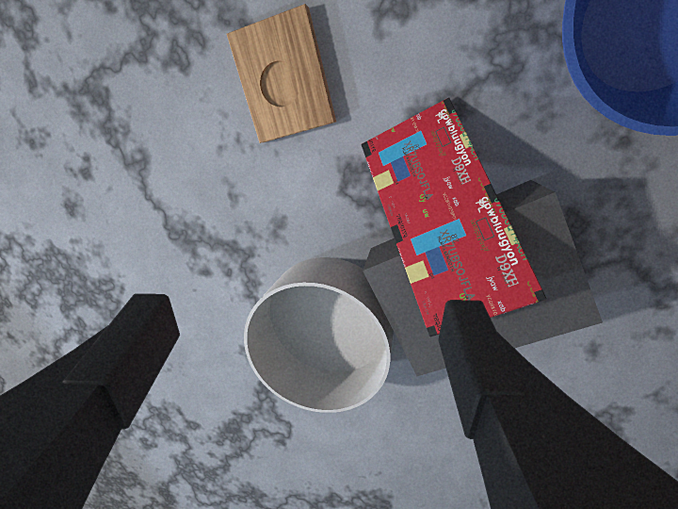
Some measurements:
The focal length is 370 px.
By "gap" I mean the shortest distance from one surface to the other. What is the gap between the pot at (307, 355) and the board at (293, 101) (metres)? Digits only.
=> 0.11
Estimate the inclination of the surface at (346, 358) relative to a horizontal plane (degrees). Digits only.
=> 0
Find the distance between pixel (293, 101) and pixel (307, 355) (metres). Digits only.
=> 0.23
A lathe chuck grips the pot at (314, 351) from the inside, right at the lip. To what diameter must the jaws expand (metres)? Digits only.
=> 0.12
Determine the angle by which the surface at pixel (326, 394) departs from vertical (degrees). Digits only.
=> 0
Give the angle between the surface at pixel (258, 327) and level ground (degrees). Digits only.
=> 90
